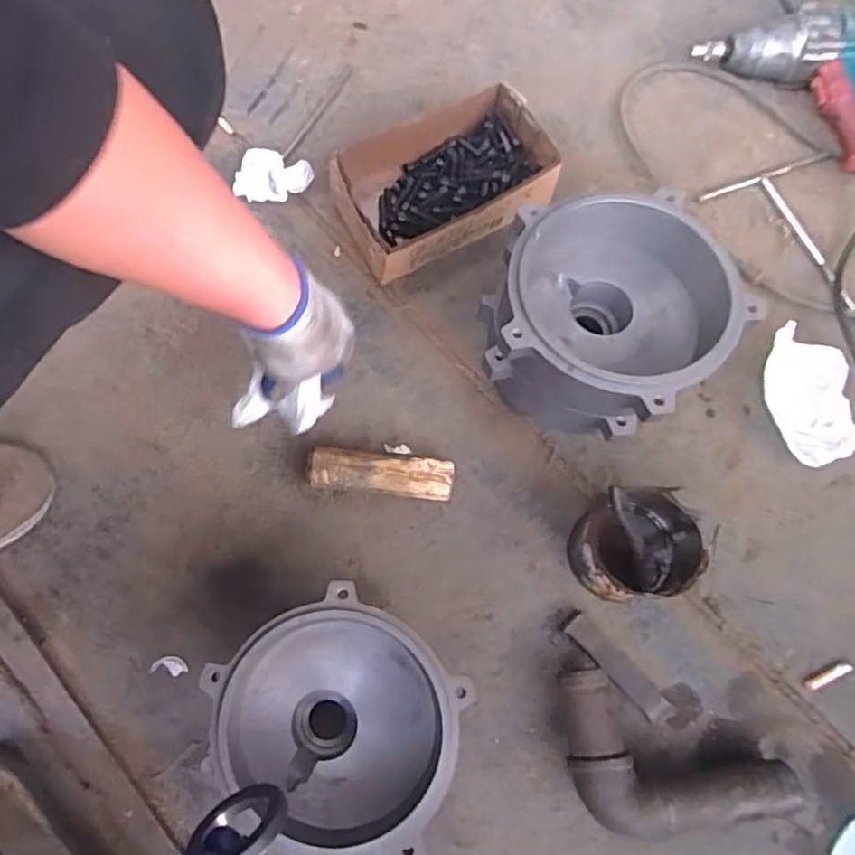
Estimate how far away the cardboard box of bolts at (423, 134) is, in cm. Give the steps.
Opposite edges: (343, 226), (542, 126)
Actual size ~ 25.7 cm
Size in the image = sqrt((542 - 343)**2 + (226 - 126)**2) = 223 px
Focal length ~ 630 px
Depth = focal length * actual size / size in the image = 630 * 25.7 / 223 = 72.6 cm
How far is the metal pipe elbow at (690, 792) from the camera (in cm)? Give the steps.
Opposite edges: (558, 684), (803, 807)
Actual size ~ 24.6 cm
Size in the image = sqrt((803 - 558)**2 + (807 - 684)**2) = 274 px
Depth = focal length * actual size / size in the image = 630 * 24.6 / 274 = 56.6 cm
